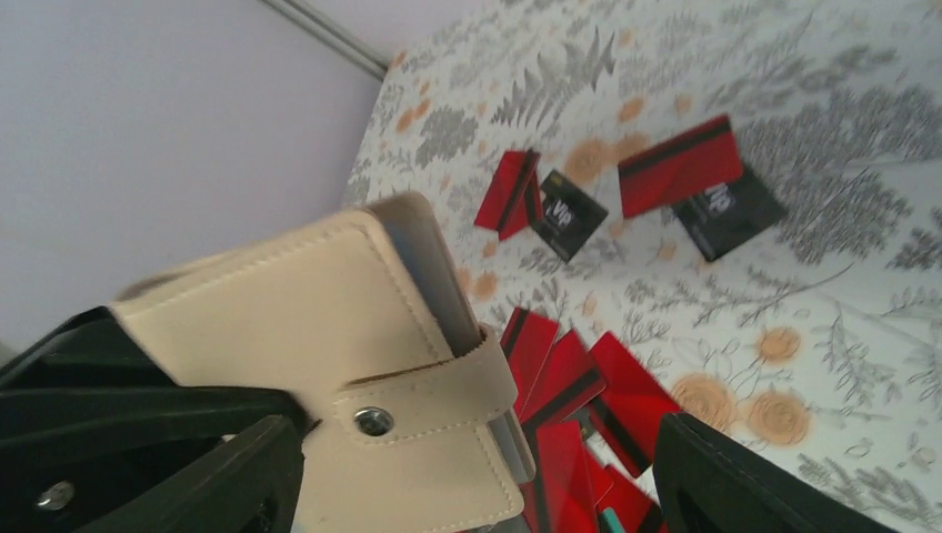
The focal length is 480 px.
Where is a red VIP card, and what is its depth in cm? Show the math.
Pixel: (691, 163)
Endpoints: (619, 189), (735, 144)
Size in the image = sqrt((735 - 619)^2 + (189 - 144)^2) = 124 px
Physical size: about 8.4 cm
Distance from the camera = focal length * physical size / size in the image = 480 * 8.4 / 124 = 32.5 cm
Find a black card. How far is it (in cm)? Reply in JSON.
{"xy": [728, 213], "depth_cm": 30.5}
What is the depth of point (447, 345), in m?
0.114
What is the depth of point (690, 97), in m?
0.354
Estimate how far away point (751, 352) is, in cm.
26.9
